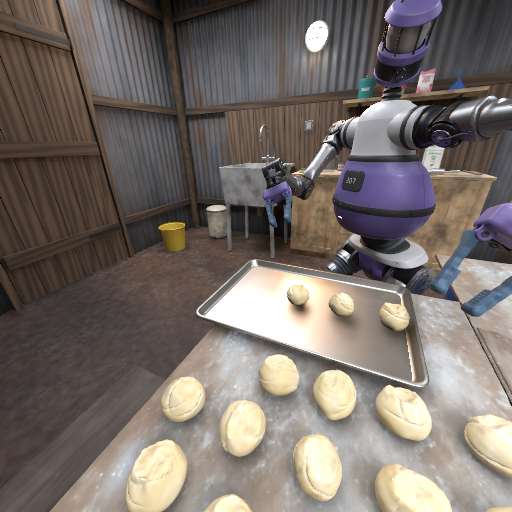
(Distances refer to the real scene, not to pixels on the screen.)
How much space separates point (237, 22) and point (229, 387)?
3.049 m

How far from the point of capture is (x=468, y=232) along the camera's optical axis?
31.5 centimetres

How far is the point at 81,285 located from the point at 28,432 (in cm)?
126.4

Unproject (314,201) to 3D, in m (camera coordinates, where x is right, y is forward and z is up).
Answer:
(0.530, 2.118, 0.494)

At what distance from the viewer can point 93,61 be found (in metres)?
1.915

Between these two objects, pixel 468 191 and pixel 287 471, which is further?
pixel 468 191

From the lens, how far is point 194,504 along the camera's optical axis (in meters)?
0.223

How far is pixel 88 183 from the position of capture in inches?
78.40

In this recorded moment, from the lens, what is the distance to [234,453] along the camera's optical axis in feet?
0.802

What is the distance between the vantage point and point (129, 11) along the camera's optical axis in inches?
83.26

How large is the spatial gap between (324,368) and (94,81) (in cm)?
269.3

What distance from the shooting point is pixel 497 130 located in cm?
57.6

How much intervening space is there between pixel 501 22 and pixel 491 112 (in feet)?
6.219

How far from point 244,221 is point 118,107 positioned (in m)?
1.687

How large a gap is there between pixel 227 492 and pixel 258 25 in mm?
3038

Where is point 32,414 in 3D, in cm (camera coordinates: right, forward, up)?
(-97.1, 101.6, -68.9)

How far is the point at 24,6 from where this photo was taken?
1.491 meters

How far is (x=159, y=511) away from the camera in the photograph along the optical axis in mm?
208

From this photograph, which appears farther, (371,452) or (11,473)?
(11,473)

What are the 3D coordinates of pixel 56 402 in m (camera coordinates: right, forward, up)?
(-0.906, 1.062, -0.665)

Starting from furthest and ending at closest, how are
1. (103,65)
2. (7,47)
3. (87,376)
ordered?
(103,65)
(7,47)
(87,376)

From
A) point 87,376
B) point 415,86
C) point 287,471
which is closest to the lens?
point 287,471

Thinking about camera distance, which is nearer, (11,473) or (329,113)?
(11,473)
